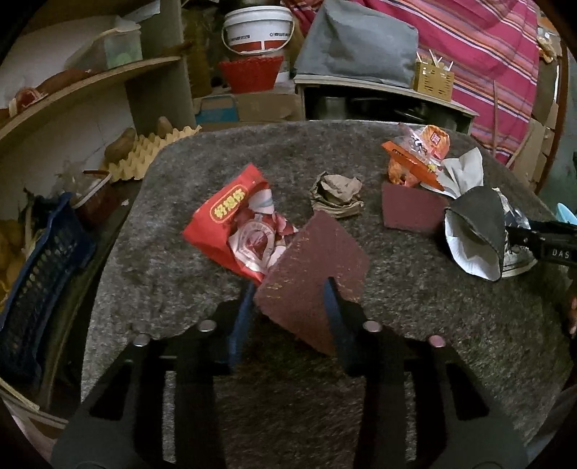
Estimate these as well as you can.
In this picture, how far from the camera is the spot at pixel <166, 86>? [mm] About 532 mm
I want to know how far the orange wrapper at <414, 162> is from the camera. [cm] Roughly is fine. About 20 cm
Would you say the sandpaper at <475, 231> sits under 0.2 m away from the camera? Yes
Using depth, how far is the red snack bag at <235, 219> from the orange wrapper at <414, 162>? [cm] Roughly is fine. About 19 cm
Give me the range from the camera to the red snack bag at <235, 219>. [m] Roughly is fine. About 0.13 m
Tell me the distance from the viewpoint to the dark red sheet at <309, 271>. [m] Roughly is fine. About 0.12 m
